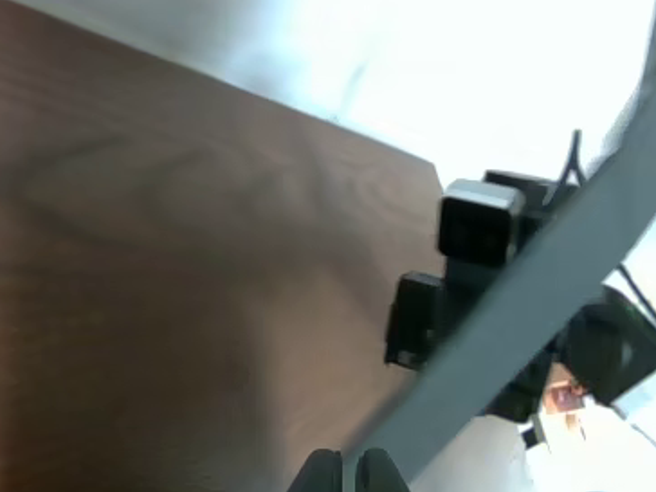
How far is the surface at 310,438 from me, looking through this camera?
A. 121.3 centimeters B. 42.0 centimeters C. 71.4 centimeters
B
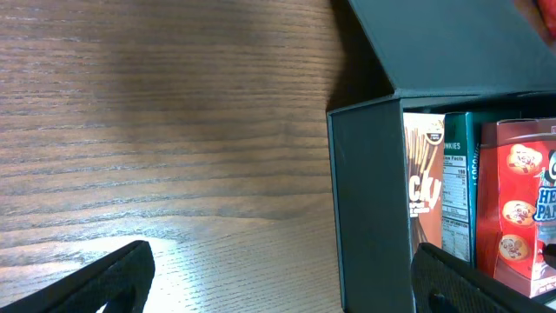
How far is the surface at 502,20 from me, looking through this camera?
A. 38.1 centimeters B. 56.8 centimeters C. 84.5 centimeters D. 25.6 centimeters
D
